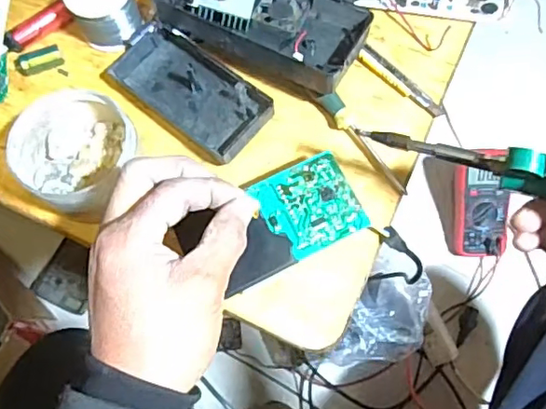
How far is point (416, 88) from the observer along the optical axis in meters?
0.466

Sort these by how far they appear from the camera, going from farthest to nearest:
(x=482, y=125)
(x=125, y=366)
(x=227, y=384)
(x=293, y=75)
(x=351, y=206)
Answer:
(x=482, y=125)
(x=227, y=384)
(x=293, y=75)
(x=351, y=206)
(x=125, y=366)

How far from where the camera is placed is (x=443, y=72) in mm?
478

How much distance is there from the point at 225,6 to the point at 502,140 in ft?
2.986

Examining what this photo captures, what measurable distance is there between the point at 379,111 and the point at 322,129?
0.050 metres

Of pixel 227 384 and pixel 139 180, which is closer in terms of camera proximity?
pixel 139 180

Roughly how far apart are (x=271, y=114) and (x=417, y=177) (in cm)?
59.5

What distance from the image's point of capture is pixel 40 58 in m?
0.478

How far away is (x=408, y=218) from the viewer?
100.0 centimetres

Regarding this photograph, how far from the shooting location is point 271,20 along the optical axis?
1.524 feet

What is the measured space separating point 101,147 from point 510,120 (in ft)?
3.300

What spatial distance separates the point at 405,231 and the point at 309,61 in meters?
0.603

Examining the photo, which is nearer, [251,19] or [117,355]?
[117,355]

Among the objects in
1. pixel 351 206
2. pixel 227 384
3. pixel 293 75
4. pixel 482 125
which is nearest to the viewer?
pixel 351 206

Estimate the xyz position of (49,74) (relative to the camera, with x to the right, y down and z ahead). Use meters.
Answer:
(-0.187, -0.111, 0.489)

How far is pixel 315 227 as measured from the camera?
40.2 centimetres

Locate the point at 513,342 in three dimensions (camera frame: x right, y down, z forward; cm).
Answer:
(26.4, 15.0, 61.7)

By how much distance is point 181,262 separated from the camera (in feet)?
1.010

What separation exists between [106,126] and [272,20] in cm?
15.8

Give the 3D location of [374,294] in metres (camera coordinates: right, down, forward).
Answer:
(0.157, 0.137, 0.881)

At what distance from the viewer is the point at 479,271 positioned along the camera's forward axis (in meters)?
0.944

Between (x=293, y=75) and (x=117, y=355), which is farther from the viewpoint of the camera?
(x=293, y=75)

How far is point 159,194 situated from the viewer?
324mm
